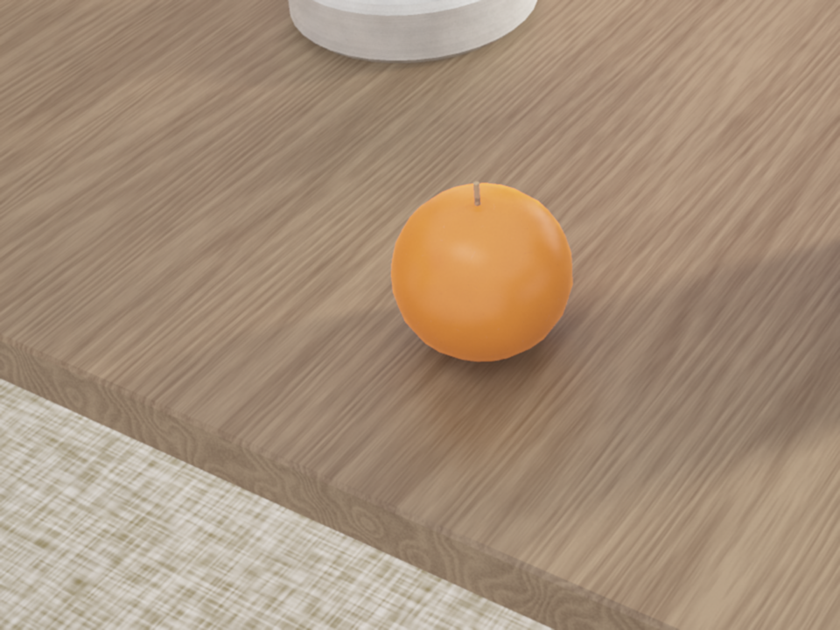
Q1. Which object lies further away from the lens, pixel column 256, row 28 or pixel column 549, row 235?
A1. Pixel column 256, row 28.

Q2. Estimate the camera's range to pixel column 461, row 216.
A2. 650 mm.

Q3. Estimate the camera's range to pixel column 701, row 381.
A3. 666 mm.

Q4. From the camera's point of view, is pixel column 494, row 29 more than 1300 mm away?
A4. No.

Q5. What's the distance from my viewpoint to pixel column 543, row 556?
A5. 598 mm.

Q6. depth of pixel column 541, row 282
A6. 647 mm.

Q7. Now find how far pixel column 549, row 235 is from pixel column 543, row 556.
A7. 133 mm.

